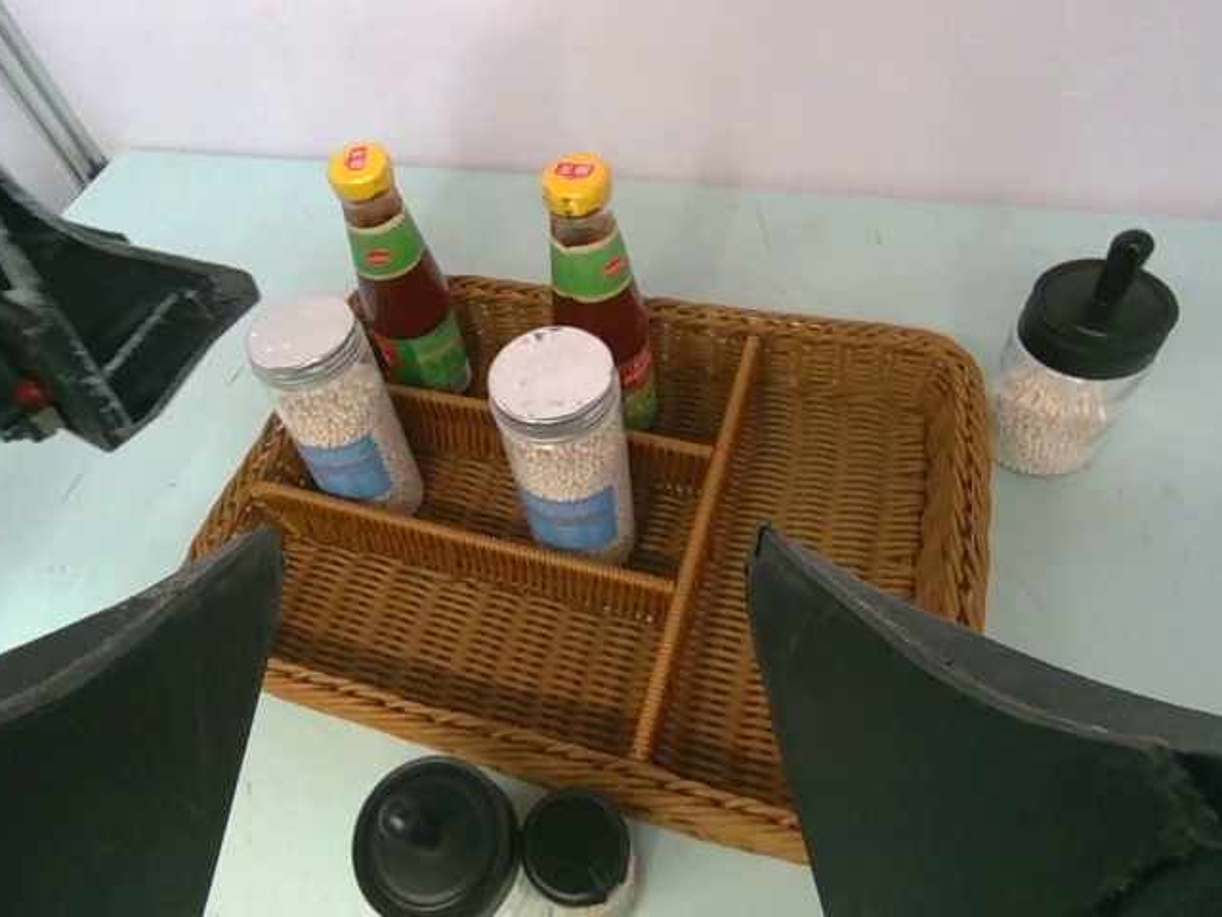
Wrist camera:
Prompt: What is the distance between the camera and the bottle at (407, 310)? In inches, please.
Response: Approx. 18.8 inches.

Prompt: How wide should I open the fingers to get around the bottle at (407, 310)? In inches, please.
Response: Approx. 1.8 inches.

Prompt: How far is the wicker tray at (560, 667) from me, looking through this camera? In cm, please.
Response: Approx. 44.6 centimeters.

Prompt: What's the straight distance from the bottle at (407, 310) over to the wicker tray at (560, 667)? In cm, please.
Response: Approx. 21.9 centimeters.

